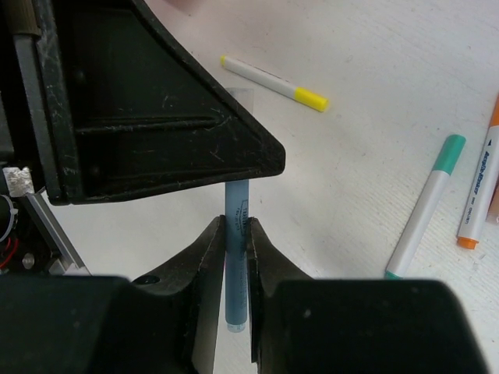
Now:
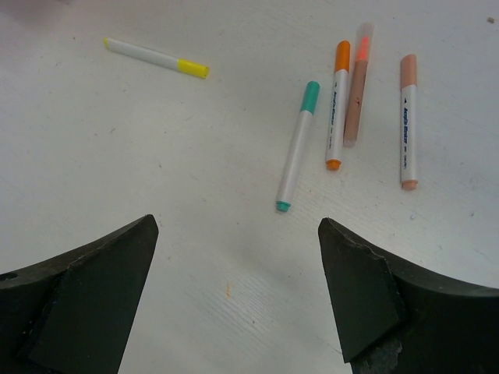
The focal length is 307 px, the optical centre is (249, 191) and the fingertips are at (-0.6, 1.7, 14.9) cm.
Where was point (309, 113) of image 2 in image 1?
[445, 174]
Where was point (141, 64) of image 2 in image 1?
[255, 87]
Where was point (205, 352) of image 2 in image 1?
out of view
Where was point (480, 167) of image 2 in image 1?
out of view
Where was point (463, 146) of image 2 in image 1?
out of view
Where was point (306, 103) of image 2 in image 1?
[444, 162]
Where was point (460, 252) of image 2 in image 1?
out of view
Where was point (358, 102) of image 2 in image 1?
out of view
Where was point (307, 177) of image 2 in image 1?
[429, 248]
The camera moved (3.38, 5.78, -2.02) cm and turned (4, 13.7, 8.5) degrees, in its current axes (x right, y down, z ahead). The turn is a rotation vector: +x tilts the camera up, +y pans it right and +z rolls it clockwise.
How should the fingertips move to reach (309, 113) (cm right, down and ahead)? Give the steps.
Match in image 1: (445, 174)
Lens distortion: small
Without the rotation = (445, 174) rotated by (-4, -13.7, -8.5) degrees = (351, 176)
Disparity in y = 176 - 113 = 63 px
Pixels from centre = 176 - 191 = -15 px
Depth = (focal length · move down - pixels from centre · move ahead) / disparity = (307 · 5.78 - (-15) · (-2.02)) / 63 = (1774.46 - 30.3) / 63 = 1744.16 / 63 = 27.7 cm
Right of the camera = (x - centre x) · depth / focal length = (309 - 249) · 27.7 / 307 = 5.4 cm
Down from the camera = (y - centre y) · depth / focal length = (113 - 191) · 27.7 / 307 = -7.0 cm
From the fingertips = (right, down, depth) - fingertips = (5.4, -7.0, 27.7) - (-0.6, 1.7, 14.9) = (6.0, -8.7, 12.8) cm
Between the fingers? no
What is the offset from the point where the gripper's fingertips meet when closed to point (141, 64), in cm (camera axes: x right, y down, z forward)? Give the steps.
Match in image 1: (255, 87)
Lens distortion: small
Without the rotation = (255, 87) rotated by (-4, -13.7, -8.5) degrees = (167, 113)
Disparity in y = 113 - 64 = 49 px
Pixels from centre = 113 - 191 = -78 px
Depth = (focal length · move down - pixels from centre · move ahead) / disparity = (307 · 5.78 - (-78) · (-2.02)) / 49 = (1774.46 - 157.56) / 49 = 1616.9 / 49 = 33.0 cm
Right of the camera ≈ -11.7 cm
Down from the camera ≈ -13.8 cm
From the fingertips = (right, down, depth) - fingertips = (-11.7, -13.8, 33.0) - (-0.6, 1.7, 14.9) = (-11.1, -15.5, 18.1) cm
Between the fingers? no
